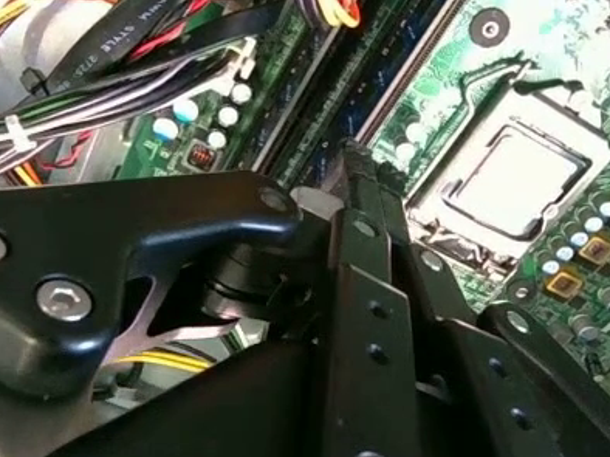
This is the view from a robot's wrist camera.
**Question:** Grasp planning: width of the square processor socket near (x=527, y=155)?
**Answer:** around 5.6 cm

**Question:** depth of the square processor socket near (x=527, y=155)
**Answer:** around 20.1 cm

